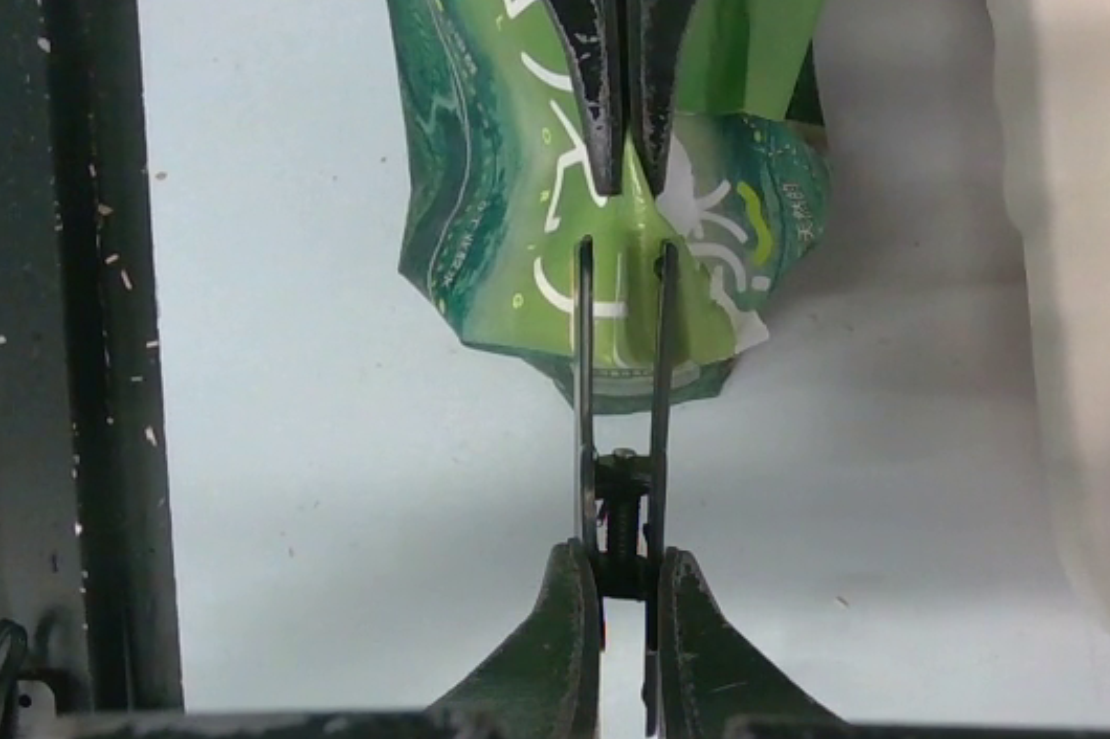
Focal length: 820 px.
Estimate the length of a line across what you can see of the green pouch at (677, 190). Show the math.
Physical span ≈ 13.2 cm
Edges: (413, 190), (828, 190)
Span in pixels = 828 − 413 = 415 px
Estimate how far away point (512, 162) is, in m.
0.206
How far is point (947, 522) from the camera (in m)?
0.333
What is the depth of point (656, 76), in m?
0.140
